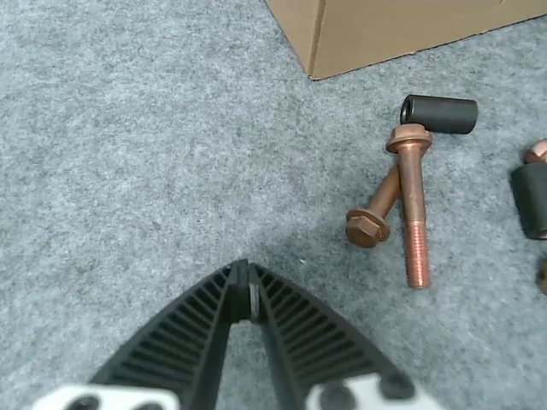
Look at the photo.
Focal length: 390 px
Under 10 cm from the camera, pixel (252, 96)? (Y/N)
N

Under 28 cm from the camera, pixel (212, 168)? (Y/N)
Y

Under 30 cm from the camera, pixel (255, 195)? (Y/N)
Y

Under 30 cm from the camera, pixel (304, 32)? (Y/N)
Y

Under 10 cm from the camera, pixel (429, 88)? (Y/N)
N

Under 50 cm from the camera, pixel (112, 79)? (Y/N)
Y

